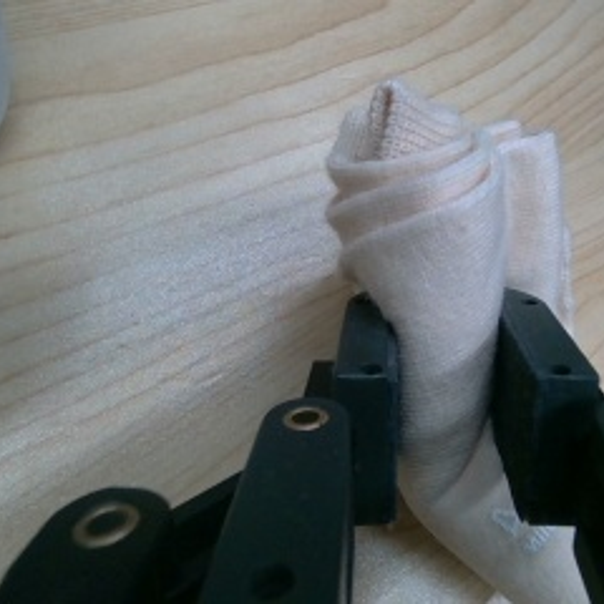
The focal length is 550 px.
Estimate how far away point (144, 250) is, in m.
0.110
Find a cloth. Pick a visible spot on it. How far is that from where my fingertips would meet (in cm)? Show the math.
Where the fingertips would meet: at (437, 333), depth ~ 11.2 cm
Cloth: at (444, 212), depth ~ 7.9 cm
Ahead = object depth - fingertip depth = 7.9 - 11.2 = -3.3 cm
Right of the fingertips ~ -0.2 cm
Down from the fingertips ~ -2.0 cm
Total distance = sqrt(ahead**2 + right**2 + down**2) = sqrt((-3.3)**2 + (-0.2)**2 + (-2.0)**2) = 3.9 cm
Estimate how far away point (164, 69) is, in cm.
12.9
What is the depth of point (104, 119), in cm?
11.8
